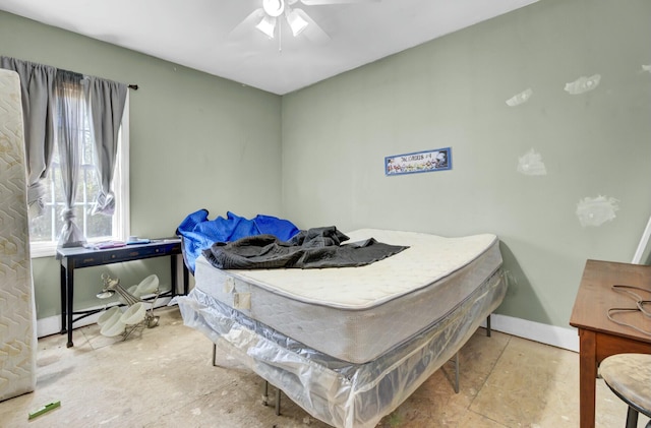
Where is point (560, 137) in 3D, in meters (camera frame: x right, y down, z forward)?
(1.75, -0.57, 2.25)

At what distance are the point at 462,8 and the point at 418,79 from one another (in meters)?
0.67

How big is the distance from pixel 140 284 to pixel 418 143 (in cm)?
297

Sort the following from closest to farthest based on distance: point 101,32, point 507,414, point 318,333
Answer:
point 318,333, point 507,414, point 101,32

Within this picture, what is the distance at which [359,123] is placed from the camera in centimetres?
343

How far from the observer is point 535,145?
92.7 inches

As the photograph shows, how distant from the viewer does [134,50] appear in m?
2.98

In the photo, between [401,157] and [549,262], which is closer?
[549,262]

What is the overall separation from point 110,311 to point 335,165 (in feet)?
8.71

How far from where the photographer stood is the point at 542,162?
2.33 m

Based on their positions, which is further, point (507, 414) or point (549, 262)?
point (549, 262)

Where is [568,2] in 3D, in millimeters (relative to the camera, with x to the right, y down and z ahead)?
(1766, -1540, 2205)

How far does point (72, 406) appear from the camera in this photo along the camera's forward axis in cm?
166

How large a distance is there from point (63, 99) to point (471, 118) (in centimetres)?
350

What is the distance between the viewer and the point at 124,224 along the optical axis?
2947mm

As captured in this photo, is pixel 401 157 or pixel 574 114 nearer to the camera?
pixel 574 114

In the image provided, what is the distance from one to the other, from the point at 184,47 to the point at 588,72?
336 centimetres

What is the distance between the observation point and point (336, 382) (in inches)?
44.5

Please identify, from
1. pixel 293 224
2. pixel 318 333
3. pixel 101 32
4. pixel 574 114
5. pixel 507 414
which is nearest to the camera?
pixel 318 333

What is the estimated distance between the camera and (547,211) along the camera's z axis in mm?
2318

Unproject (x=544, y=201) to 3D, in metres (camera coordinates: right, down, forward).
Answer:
(1.68, -0.09, 2.33)

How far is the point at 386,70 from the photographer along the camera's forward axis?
317cm

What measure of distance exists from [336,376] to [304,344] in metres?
0.19
